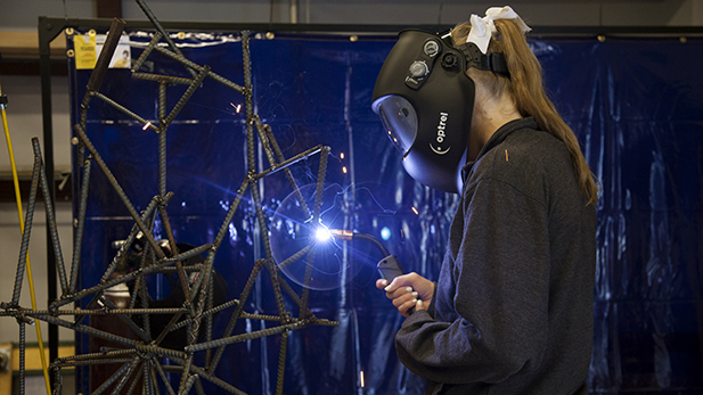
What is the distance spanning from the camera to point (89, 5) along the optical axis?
9.68ft

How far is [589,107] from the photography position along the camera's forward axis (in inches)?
97.0

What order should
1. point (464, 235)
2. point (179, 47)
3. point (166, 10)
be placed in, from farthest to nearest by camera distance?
point (166, 10) > point (179, 47) > point (464, 235)

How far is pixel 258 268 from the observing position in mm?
1490

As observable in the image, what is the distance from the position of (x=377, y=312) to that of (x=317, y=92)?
1.13 meters

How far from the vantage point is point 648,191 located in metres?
2.48

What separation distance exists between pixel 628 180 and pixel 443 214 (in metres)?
0.97

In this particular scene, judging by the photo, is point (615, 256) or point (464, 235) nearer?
point (464, 235)

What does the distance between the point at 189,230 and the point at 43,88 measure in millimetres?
935

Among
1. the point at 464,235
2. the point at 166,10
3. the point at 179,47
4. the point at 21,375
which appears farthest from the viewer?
the point at 166,10

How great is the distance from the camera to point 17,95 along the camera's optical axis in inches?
114

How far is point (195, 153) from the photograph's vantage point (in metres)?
2.35

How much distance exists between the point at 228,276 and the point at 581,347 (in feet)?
5.73

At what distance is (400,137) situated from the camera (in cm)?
129

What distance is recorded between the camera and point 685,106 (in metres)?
2.50

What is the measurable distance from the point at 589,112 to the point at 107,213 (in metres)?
2.43

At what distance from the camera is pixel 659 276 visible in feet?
8.14

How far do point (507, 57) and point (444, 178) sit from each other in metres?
0.31

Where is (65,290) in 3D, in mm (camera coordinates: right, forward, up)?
(-852, 1437, -278)

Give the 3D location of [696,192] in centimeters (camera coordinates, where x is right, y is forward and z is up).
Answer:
(179, 250, 2)

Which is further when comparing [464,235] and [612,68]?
[612,68]

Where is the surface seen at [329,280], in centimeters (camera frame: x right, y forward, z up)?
(-9, 191, -33)
